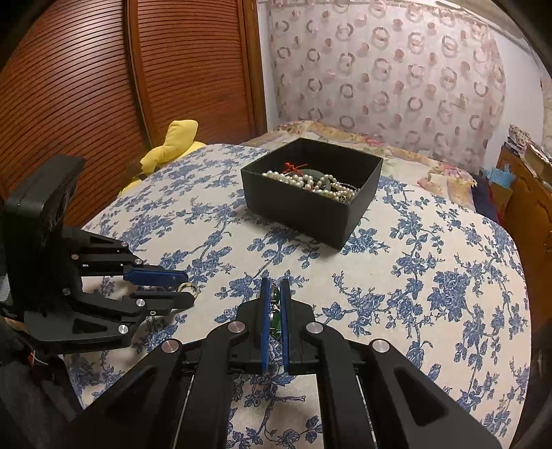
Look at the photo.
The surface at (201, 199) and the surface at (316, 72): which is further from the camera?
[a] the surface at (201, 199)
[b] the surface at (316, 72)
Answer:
b
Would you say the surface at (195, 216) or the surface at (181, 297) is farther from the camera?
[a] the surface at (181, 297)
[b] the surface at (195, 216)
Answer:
b
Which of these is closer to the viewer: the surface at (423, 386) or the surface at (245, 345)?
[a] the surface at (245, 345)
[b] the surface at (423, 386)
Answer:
b
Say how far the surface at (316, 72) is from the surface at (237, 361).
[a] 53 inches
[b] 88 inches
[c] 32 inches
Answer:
b
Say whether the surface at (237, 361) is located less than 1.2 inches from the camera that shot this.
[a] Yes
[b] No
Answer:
b
